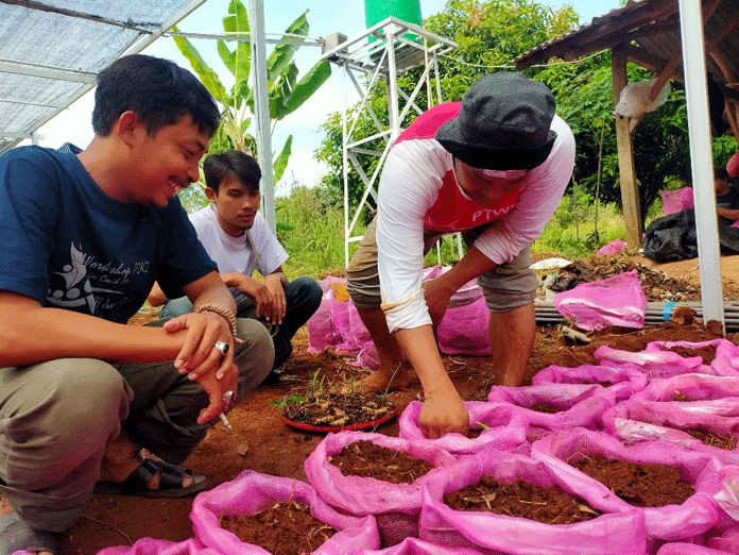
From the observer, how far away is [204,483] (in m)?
1.61

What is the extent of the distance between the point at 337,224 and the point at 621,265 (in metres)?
5.21

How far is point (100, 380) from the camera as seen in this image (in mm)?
1194

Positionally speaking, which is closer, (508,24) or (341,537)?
(341,537)

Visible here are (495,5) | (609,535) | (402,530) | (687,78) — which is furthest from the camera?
(495,5)

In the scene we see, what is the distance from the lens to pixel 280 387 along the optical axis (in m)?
2.72

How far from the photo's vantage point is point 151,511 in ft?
4.86

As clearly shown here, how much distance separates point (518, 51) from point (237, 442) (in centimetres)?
963

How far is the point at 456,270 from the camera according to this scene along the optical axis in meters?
2.12

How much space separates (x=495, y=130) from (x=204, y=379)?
0.94 m

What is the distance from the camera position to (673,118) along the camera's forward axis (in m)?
7.34

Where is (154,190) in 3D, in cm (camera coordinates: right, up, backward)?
(-53, 21, -137)

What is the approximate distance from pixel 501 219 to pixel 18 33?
4125 mm

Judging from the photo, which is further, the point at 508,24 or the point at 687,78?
the point at 508,24

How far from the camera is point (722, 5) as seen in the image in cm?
518

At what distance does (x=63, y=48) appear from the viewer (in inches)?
179

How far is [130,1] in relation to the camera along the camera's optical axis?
12.9 feet

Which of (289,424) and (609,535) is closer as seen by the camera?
(609,535)

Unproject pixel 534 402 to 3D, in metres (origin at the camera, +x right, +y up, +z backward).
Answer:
(0.58, -0.44, -1.95)

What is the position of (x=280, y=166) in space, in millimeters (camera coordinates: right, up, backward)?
(-1286, 1610, -8062)

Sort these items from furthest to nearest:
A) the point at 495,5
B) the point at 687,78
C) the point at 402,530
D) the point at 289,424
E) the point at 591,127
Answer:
the point at 495,5
the point at 591,127
the point at 687,78
the point at 289,424
the point at 402,530

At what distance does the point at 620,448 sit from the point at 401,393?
115 centimetres

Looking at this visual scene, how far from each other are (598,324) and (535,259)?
426 centimetres
